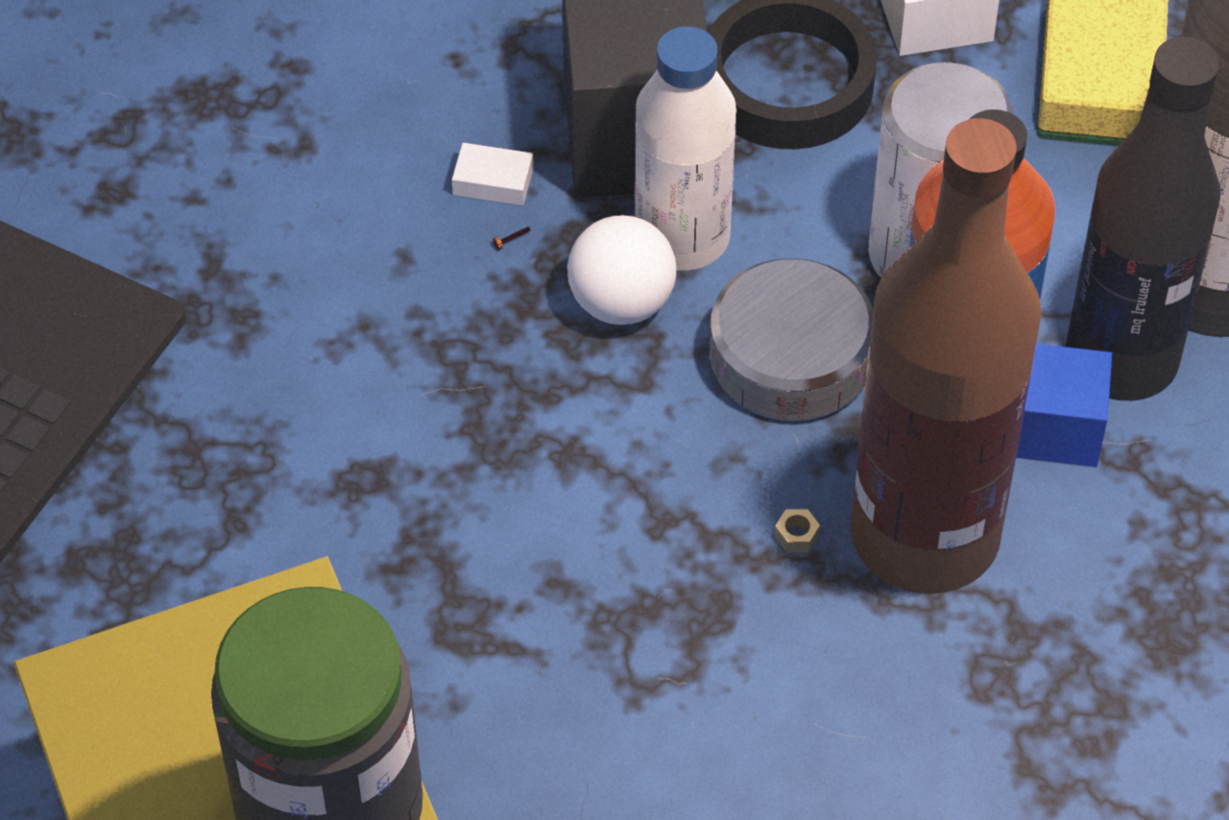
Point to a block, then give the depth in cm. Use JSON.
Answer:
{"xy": [493, 174], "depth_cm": 172.2}

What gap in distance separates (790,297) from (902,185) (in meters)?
0.083

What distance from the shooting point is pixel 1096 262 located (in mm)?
1582

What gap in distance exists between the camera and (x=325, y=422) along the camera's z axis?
5.398 ft

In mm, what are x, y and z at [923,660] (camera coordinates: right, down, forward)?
(151, 122, 1563)

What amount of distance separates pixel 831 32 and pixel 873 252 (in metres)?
0.160

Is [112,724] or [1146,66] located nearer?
[112,724]

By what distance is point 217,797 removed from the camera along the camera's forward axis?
1417 mm

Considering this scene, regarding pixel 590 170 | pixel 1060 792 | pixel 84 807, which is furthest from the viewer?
pixel 590 170

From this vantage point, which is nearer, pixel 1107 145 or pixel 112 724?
pixel 112 724

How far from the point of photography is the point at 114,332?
1664mm

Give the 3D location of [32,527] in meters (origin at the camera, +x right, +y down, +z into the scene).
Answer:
(-0.293, 0.059, 1.609)

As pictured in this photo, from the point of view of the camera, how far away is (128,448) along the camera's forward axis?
163.6cm

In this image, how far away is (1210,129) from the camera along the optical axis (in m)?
1.555

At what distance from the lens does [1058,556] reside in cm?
159.8

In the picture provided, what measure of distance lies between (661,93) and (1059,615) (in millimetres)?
328

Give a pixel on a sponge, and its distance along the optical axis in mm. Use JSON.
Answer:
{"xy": [1097, 67], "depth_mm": 1739}

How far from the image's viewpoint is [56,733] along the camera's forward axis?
1.436m

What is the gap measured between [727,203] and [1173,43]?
0.284 metres
